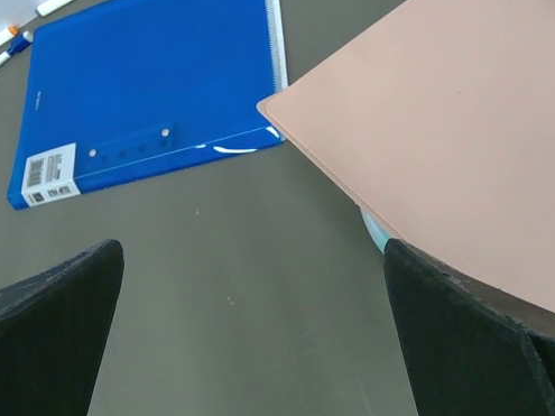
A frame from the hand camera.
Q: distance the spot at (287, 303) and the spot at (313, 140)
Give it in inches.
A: 6.1 in
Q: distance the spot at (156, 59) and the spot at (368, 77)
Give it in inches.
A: 11.2 in
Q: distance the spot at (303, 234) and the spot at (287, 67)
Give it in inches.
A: 6.3 in
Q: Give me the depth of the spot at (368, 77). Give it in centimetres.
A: 25.5 cm
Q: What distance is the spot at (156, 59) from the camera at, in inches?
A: 18.0 in
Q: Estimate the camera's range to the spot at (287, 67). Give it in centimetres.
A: 40.5 cm
